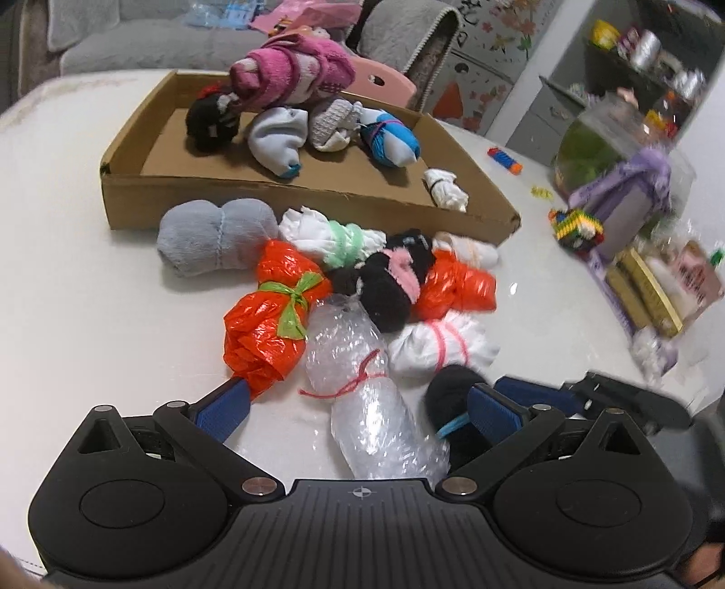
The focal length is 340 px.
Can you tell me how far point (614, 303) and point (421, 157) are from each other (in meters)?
0.322

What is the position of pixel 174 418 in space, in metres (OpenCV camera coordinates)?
(-0.056, 0.033, 0.086)

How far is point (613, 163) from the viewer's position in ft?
1.406

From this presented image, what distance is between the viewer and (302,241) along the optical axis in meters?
0.190

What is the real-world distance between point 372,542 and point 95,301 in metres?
0.190

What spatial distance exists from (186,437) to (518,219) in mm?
297

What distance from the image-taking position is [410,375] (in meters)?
0.182

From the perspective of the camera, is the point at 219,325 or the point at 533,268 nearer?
the point at 219,325

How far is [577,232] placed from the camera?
36.9 cm

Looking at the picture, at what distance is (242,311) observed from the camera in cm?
14.9

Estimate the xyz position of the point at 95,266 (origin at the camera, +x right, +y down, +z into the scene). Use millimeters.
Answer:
(-164, -26, 161)

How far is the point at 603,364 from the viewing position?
27.9 centimetres

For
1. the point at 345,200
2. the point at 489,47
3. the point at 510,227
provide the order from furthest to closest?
1. the point at 489,47
2. the point at 510,227
3. the point at 345,200

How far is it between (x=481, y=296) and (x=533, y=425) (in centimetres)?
14.1

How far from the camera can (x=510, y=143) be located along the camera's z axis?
129.8 centimetres

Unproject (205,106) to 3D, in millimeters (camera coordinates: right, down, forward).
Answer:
(-130, -168, 223)

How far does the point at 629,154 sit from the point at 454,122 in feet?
3.759

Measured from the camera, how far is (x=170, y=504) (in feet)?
0.153

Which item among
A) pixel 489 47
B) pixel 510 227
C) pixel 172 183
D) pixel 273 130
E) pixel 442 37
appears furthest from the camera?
pixel 489 47

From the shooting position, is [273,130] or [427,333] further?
[273,130]

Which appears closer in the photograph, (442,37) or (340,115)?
(340,115)

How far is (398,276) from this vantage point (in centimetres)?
18.4

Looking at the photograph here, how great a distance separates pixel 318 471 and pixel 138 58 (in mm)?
1232
